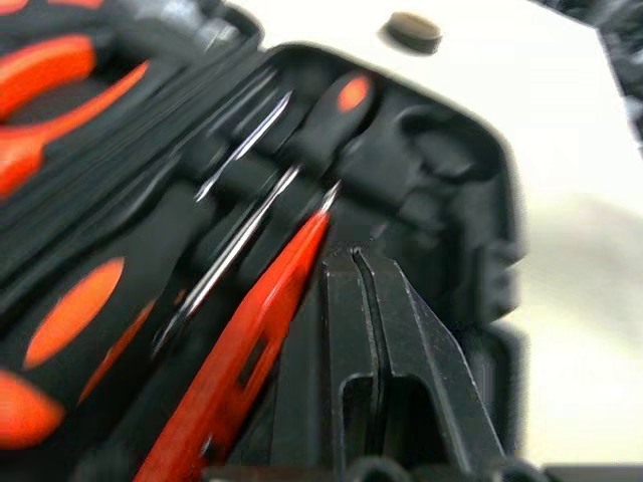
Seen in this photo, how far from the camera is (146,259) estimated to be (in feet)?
0.352

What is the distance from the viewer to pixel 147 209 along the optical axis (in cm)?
11.9

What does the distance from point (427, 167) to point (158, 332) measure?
13.3 centimetres

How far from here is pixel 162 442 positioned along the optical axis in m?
0.083

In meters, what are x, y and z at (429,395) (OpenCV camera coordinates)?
(0.015, 0.021, 0.055)

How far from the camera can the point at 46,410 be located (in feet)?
0.275

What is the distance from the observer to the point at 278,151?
6.21 inches

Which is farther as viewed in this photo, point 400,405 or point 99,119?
point 99,119

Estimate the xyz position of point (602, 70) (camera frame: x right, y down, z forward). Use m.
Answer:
(0.298, -0.181, 0.411)

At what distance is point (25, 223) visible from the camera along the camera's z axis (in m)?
0.097

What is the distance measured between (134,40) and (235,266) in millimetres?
112

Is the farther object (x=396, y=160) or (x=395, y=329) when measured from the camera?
(x=396, y=160)

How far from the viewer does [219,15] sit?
0.202 meters

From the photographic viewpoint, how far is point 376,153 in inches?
6.82

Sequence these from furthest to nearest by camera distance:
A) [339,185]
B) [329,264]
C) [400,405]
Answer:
[339,185], [329,264], [400,405]

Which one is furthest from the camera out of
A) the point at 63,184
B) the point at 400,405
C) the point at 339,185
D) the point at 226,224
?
the point at 339,185

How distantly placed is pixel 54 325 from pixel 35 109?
0.080 metres

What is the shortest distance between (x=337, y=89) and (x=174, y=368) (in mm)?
147

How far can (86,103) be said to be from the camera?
13.4 cm

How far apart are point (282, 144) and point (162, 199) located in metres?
0.058

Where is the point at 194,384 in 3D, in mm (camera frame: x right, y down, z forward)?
(-29, 33, 92)

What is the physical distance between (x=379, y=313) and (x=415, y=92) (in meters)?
0.176
